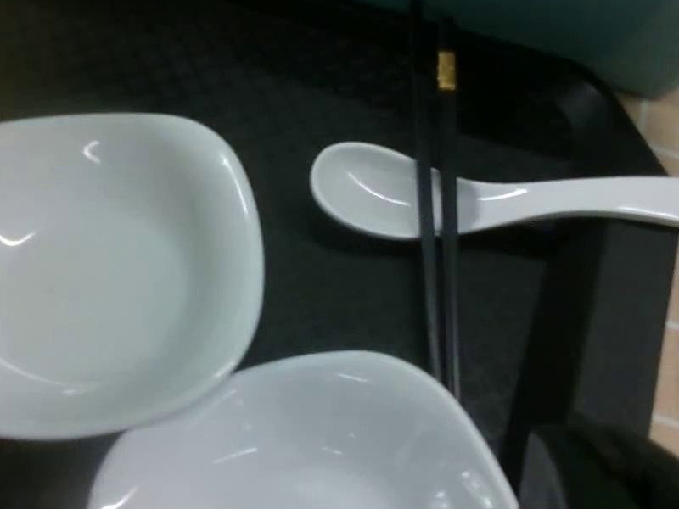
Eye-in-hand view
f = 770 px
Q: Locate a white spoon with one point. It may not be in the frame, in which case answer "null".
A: x=547, y=199
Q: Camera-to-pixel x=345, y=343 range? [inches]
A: 11.9 inches
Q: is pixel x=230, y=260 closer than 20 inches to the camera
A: yep
